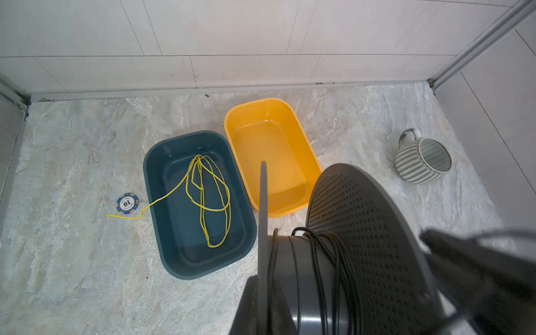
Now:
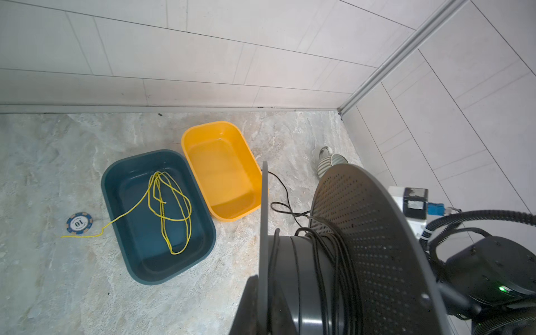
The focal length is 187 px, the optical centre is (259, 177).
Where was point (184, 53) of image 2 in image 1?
[229, 19]
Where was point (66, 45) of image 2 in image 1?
[117, 23]
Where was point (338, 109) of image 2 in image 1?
[430, 80]
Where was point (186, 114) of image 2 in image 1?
[233, 94]
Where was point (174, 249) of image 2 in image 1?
[212, 242]
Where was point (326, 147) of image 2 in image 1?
[411, 130]
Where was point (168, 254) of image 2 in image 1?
[205, 246]
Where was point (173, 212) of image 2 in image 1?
[212, 201]
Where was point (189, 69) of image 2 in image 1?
[236, 40]
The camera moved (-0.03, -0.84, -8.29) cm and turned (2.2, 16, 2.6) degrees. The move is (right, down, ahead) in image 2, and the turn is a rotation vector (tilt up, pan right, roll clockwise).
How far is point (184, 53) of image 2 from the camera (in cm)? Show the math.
Same point in image 1: (229, 19)
Lens distortion: small, but non-square pixels can throw off triangulation
Estimated depth ~ 44.4 cm
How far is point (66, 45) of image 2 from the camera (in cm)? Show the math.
Same point in image 1: (117, 23)
Lens distortion: small, but non-square pixels can throw off triangulation
Estimated depth ~ 35.8 cm
